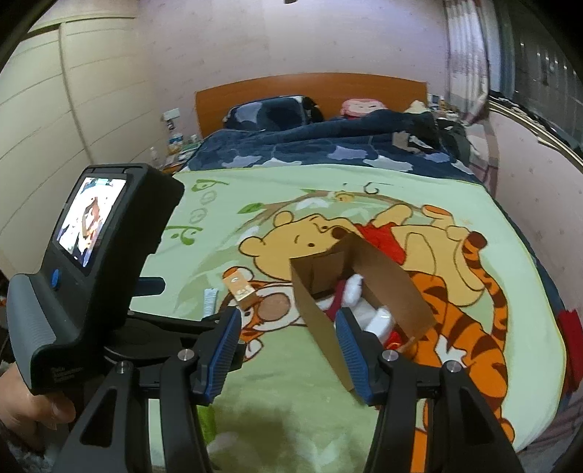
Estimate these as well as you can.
Input: What is the depth value of the point located at <242, 287>?
Output: 0.502m.
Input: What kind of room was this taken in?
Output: It was taken in a bedroom.
Input: Estimate depth: the dark blue duvet located at <328, 144>.
Output: 1.205m.
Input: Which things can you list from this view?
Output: Gripper, bed, open cardboard box, bedding, headboard, curtain
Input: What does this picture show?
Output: A black gripper is held over a bed with a cartoon-patterned sheet, where an open box holds some items and a few more lie loose nearby.
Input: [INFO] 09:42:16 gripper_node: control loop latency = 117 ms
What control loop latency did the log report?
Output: 117 ms
